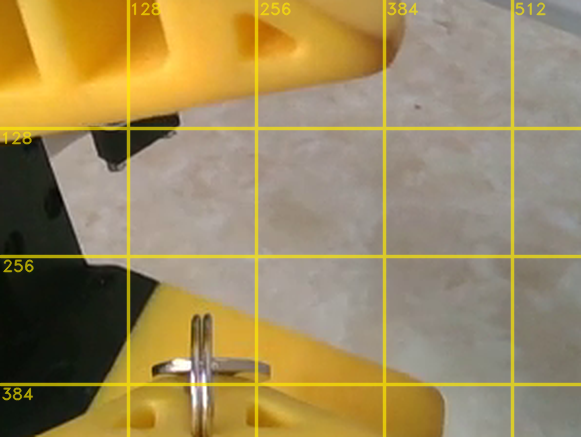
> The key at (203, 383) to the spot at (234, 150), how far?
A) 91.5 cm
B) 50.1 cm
B
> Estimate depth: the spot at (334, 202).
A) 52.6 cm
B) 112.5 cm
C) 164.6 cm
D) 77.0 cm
A
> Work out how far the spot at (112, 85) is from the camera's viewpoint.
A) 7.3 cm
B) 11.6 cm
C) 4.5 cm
A
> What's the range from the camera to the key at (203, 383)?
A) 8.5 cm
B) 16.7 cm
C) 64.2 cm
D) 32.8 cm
A
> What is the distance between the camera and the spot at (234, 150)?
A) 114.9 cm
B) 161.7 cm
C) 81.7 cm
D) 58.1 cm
D
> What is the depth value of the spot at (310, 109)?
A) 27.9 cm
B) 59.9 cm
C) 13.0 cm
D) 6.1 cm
B
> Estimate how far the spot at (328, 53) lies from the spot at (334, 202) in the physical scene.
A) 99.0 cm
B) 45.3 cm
B
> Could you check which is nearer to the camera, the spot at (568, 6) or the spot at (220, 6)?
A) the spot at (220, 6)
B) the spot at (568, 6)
A
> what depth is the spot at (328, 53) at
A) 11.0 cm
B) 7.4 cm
B
